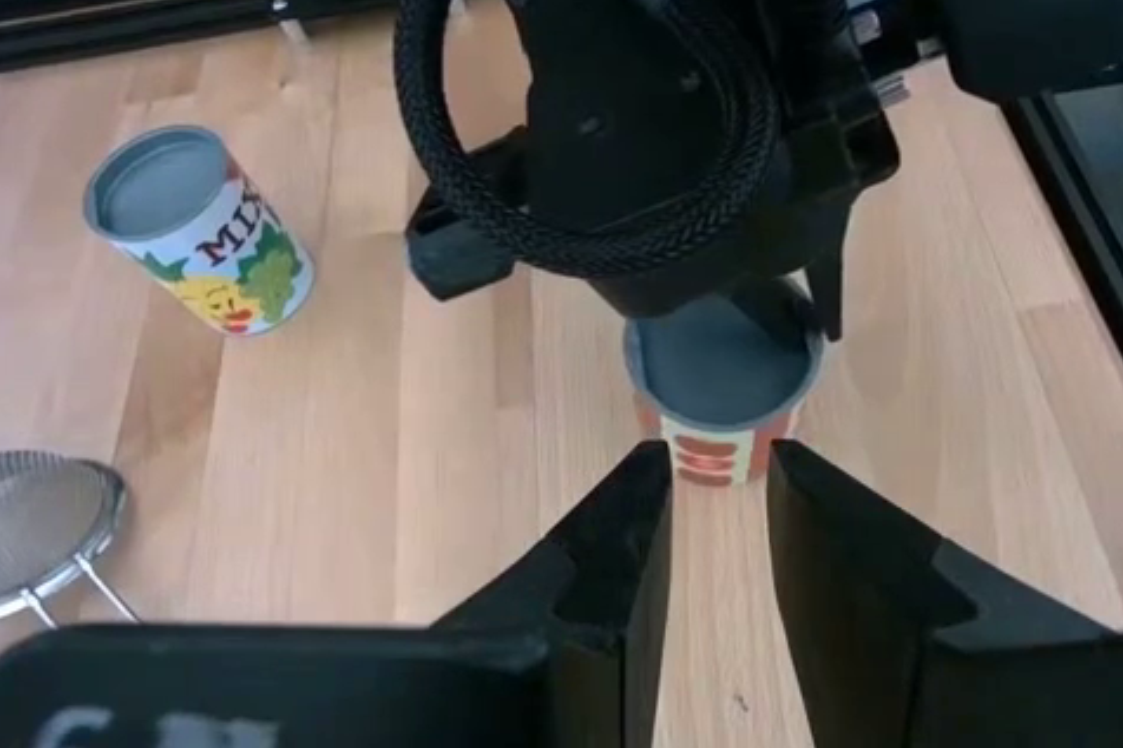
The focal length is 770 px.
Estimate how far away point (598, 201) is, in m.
0.142
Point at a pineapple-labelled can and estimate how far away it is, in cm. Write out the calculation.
Location: (178, 211)
Endpoints: (155, 280), (251, 185)
Apparent span = sqrt((251 - 155)**2 + (280 - 185)**2) = 135 px
Physical span ~ 6.0 cm
Distance from the camera = focal length * physical span / apparent span = 770 * 6.0 / 135 = 34.2 cm
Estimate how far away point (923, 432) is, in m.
0.286
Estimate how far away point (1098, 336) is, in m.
0.349
